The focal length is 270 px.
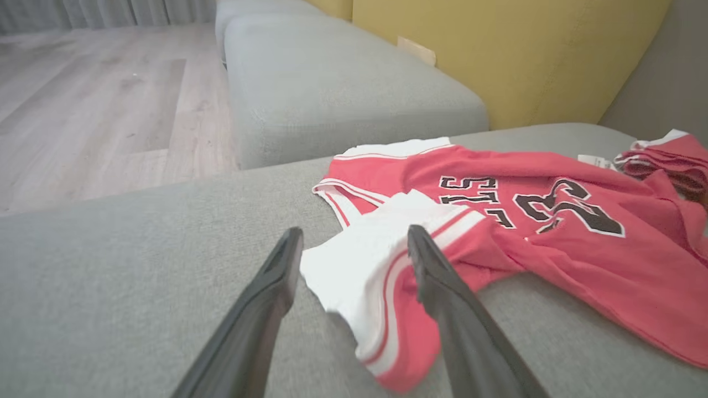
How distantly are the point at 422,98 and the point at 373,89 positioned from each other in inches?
4.22

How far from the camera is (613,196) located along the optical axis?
259mm

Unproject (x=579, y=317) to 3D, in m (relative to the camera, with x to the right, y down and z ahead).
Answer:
(0.161, 0.076, 0.186)

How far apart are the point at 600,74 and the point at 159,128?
1.44m

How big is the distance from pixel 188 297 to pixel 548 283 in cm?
26.3

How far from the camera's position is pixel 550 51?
533mm

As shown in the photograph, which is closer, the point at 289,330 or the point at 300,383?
the point at 300,383

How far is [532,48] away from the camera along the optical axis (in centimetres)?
55.7

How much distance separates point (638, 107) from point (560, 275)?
2.535 ft

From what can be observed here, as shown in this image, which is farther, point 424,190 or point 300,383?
point 424,190

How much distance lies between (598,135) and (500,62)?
28.5 centimetres

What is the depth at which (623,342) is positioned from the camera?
175 mm

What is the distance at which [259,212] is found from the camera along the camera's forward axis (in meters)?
0.25

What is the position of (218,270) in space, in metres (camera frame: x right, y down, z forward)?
(-0.100, 0.044, 0.198)

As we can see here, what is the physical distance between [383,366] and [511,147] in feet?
1.20

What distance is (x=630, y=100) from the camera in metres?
0.64

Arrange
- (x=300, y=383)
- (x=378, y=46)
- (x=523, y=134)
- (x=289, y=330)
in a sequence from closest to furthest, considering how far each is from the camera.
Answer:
(x=300, y=383)
(x=289, y=330)
(x=523, y=134)
(x=378, y=46)

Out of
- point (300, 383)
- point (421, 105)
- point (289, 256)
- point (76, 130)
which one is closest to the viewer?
point (289, 256)

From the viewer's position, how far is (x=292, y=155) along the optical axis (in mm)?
489

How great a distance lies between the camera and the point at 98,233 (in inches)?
8.97

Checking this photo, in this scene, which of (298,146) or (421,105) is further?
(421,105)

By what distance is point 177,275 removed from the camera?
0.20 meters

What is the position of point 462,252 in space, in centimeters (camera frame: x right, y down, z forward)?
(7.3, 2.8, 18.1)
